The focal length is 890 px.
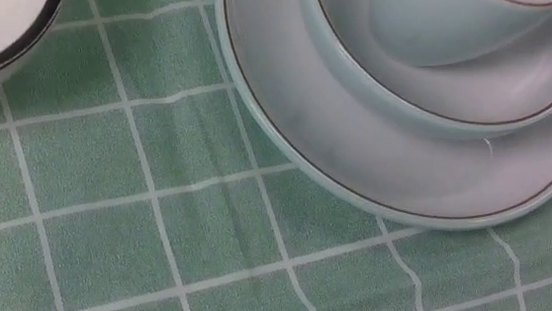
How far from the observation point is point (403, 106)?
1.147ft

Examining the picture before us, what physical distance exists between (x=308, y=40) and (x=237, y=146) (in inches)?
2.05

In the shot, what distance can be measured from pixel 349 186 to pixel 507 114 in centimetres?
7.1

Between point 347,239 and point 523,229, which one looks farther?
point 523,229

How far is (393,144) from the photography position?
1.266ft

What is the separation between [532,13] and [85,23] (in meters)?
0.173

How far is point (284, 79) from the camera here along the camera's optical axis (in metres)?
0.376

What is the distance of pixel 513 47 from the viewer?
1.301ft

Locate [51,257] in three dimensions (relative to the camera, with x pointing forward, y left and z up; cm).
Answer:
(32.6, 8.4, -3.8)

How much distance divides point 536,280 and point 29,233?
0.219m

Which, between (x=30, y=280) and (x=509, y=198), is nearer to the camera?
(x=30, y=280)

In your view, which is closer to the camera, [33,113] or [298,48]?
[33,113]

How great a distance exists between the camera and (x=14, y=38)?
11.98 inches

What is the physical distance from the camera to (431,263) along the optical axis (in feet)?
1.266

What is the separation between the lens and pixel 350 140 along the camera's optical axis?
379 millimetres

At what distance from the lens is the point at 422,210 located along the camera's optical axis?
378 mm

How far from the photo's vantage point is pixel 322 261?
0.368 m

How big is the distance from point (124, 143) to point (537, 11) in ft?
0.525

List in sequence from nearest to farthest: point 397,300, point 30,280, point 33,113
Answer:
point 30,280 < point 33,113 < point 397,300

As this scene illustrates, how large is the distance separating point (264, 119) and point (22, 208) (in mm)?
102

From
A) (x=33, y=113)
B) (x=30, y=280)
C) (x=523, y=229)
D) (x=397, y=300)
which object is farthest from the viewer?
(x=523, y=229)

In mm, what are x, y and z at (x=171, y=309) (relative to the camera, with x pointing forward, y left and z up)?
(336, 40, -59)

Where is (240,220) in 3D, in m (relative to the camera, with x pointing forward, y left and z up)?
(0.362, 0.014, -0.026)
